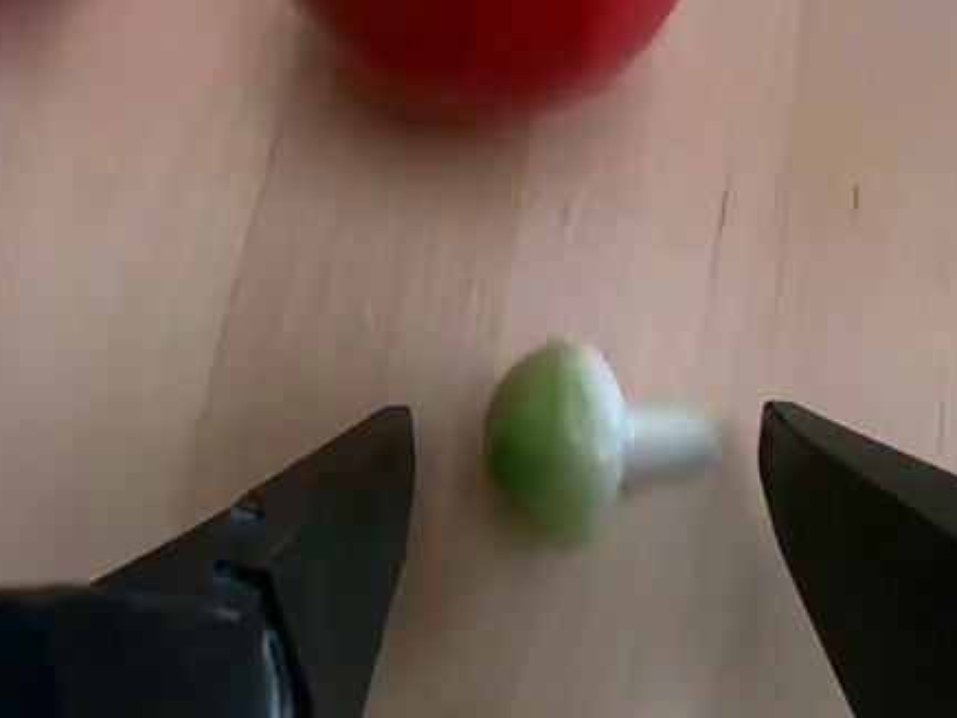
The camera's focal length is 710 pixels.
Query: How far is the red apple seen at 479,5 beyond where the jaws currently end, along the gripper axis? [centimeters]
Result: The approach-axis offset between the TCP and the red apple seen at 479,5 is 1.1 centimeters.
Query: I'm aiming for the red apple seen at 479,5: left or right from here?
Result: To line up with the red apple seen at 479,5, the gripper must shift left.
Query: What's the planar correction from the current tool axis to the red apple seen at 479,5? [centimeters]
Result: In the gripper's own frame, pointing the fingers straight at the red apple seen at 479,5 calls for a shift of 1.5 centimeters to the left and 6.2 centimeters up.
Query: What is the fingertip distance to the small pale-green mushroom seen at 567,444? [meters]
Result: The small pale-green mushroom seen at 567,444 is located 0.002 meters from the end effector's fingertips.
